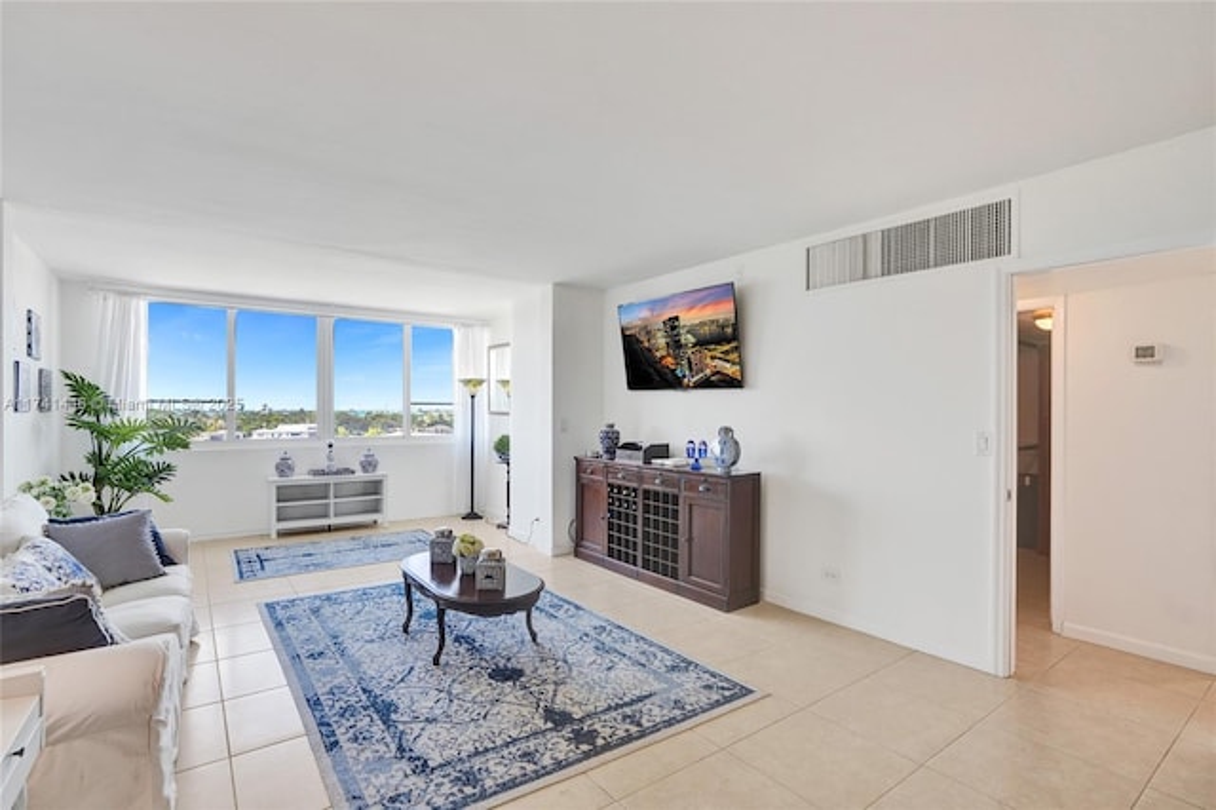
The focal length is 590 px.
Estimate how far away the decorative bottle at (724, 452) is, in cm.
422.7
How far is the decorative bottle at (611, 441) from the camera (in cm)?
530.5
